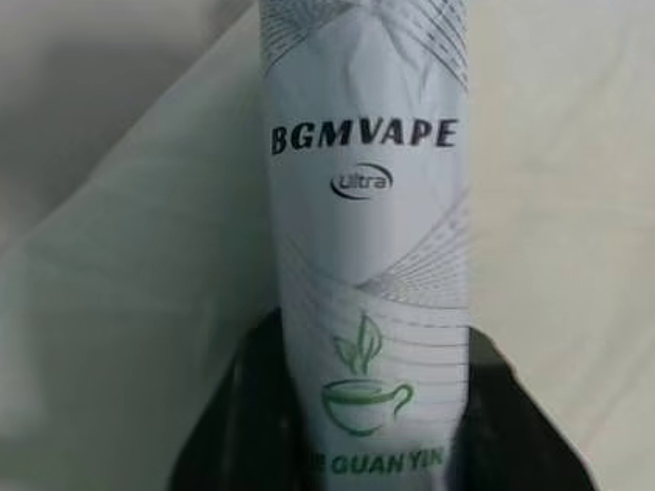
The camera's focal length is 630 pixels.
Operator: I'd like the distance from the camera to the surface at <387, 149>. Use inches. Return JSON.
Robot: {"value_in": 2.8}
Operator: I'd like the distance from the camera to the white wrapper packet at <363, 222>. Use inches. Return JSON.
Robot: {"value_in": 2.8}
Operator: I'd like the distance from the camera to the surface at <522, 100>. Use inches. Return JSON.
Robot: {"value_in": 4.8}
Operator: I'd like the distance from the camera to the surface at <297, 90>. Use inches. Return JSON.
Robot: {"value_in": 2.9}
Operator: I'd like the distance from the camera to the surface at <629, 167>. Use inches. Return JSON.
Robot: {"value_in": 5.2}
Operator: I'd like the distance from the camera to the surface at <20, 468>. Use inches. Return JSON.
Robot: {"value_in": 4.4}
